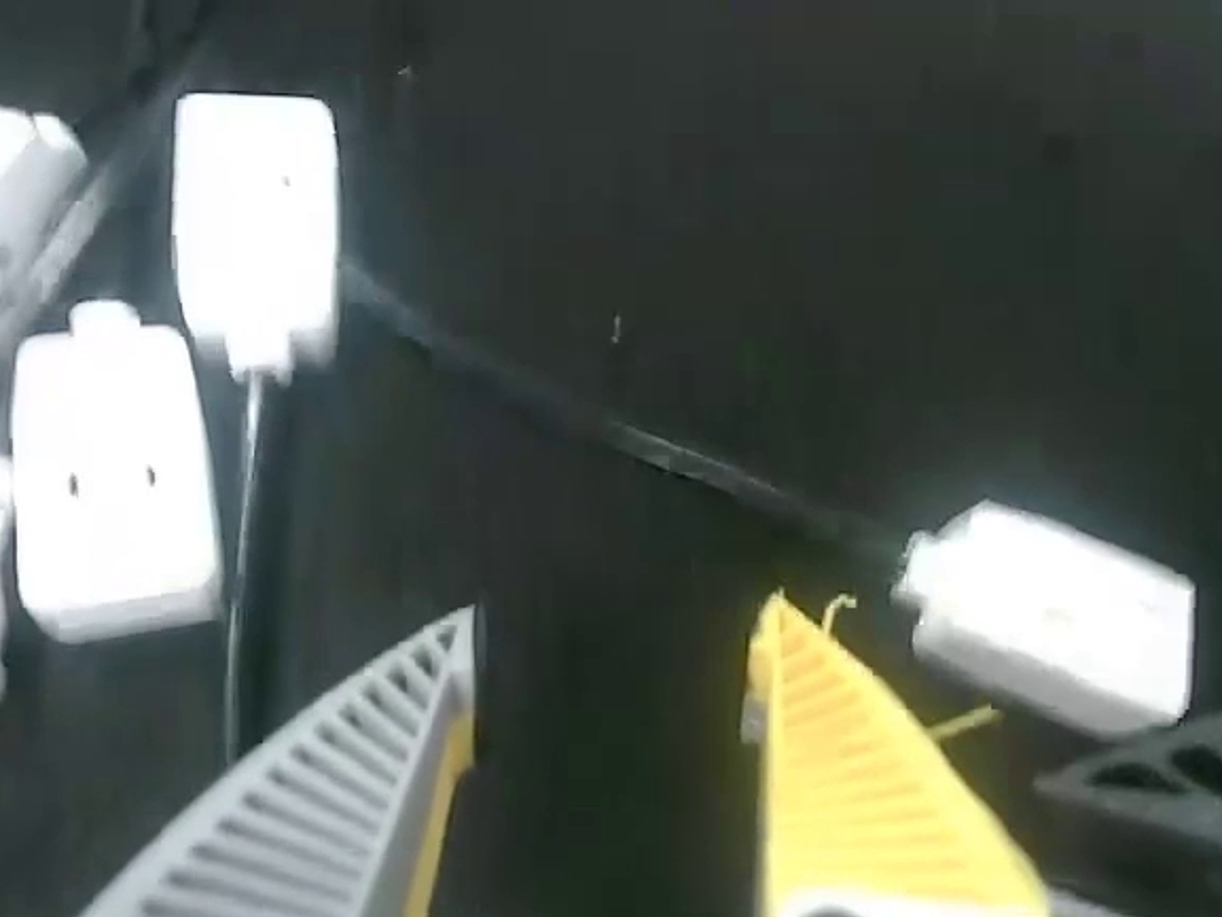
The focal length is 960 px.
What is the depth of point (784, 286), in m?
0.249
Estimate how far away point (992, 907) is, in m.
0.077
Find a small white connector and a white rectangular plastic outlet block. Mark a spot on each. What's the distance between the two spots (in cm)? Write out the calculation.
Small white connector: pixel (1040, 613), depth ≈ 17.9 cm
White rectangular plastic outlet block: pixel (115, 500), depth ≈ 16.8 cm
Difference in the image plane ≈ 16.8 cm
Depth difference = 17.9 − 16.8 = 1.1 cm
Total distance = √(difference in the image plane² + depth difference²) = √(16.8² + 1.1²) = 16.8 cm
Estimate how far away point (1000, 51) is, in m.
0.309
